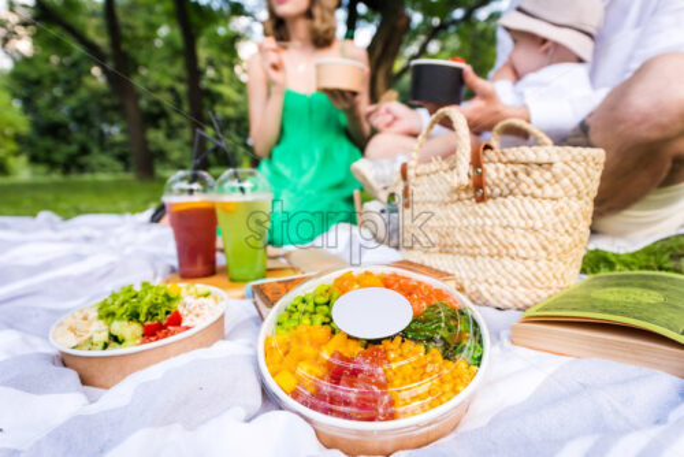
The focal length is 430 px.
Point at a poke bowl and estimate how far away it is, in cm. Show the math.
Pixel: (138, 330)
Opposite edges: (59, 352), (225, 304)
Size in the image = sqrt((225 - 59)^2 + (352 - 304)^2) = 173 px
Actual size ≈ 16.1 cm
Depth = focal length * actual size / size in the image = 430 * 16.1 / 173 = 40.0 cm
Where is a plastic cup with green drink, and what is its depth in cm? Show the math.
Pixel: (244, 222)
Opposite edges: (241, 168), (246, 281)
Size in the image = sqrt((246 - 241)^2 + (281 - 168)^2) = 113 px
Actual size ≈ 15.1 cm
Depth = focal length * actual size / size in the image = 430 * 15.1 / 113 = 57.5 cm
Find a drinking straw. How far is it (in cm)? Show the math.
Pixel: (226, 149)
Opposite edges: (209, 111), (244, 193)
Size in the image = sqrt((244 - 209)^2 + (193 - 111)^2) = 89 px
Actual size ≈ 12.7 cm
Depth = focal length * actual size / size in the image = 430 * 12.7 / 89 = 61.4 cm
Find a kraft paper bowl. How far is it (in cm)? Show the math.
Pixel: (137, 355)
Opposite edges: (66, 366), (223, 327)
Size in the image = sqrt((223 - 66)^2 + (366 - 327)^2) = 162 px
Actual size ≈ 14.4 cm
Depth = focal length * actual size / size in the image = 430 * 14.4 / 162 = 38.2 cm
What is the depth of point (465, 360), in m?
0.335
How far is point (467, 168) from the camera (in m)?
0.459
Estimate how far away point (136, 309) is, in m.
0.403
